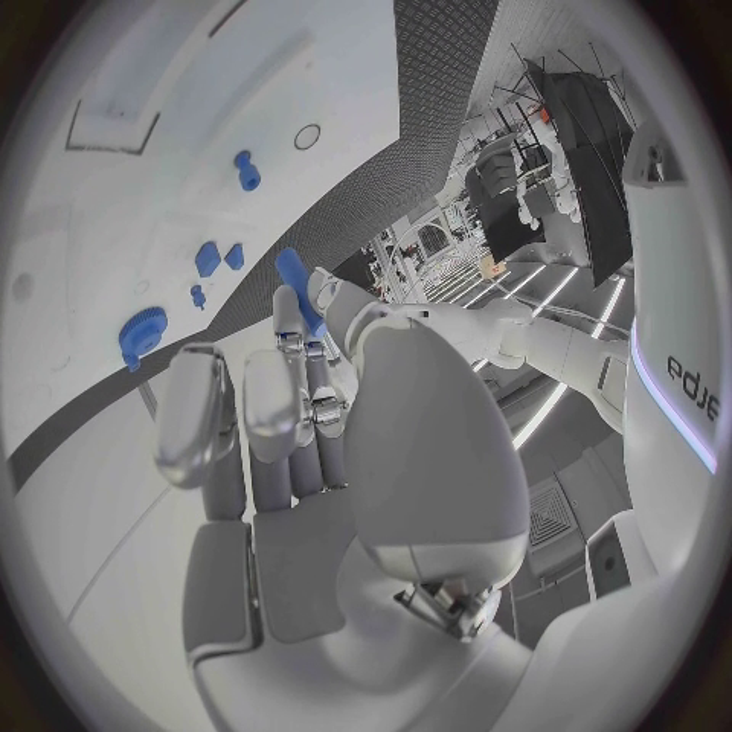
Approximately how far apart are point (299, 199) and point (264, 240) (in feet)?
0.205

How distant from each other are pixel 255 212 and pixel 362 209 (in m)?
0.223

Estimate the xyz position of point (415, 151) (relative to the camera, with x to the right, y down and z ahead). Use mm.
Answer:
(80, -238, 220)

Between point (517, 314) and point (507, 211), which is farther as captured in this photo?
point (507, 211)

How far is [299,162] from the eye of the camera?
0.442 ft

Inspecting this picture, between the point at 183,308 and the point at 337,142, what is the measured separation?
0.238 meters

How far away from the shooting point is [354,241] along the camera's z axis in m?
0.471

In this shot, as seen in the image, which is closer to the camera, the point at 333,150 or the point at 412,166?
the point at 333,150

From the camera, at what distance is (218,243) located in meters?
0.155

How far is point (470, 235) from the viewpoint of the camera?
2.905 meters

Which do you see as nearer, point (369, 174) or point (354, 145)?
point (354, 145)

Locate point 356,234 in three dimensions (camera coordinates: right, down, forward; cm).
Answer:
(-0.5, -23.8, 43.0)

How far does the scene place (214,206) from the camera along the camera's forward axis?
0.114m

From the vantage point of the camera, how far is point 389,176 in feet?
0.849

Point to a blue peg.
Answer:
[296,288]

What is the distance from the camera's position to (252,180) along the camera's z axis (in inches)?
3.96

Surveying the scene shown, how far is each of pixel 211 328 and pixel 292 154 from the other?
33.9cm

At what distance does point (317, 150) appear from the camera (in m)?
0.133
